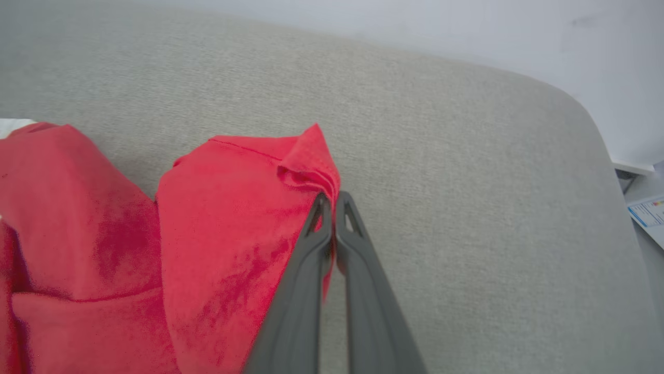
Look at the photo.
Is the spot at (93, 106) farther from the camera than the spot at (605, 63)? Return a boolean.
False
If I'm looking through this camera, how far away is the spot at (298, 63)?
0.29 m.
Roughly how far is the spot at (605, 63) from the spot at (475, 320) in the actual scene?
0.56 m.
Estimate, in the real 3D scene, the distance from the spot at (93, 106) to the spot at (503, 268).
0.41 m.
Please tell me the depth of the spot at (592, 61) as seen from the camera.
0.43 m.
How far from the camera would you say the spot at (475, 320) is?
0.19 m.
Q: distance between the spot at (592, 61) and the spot at (93, 139)?
0.74 m.
What's the distance to the spot at (93, 139) from the camera position?
0.22 m.
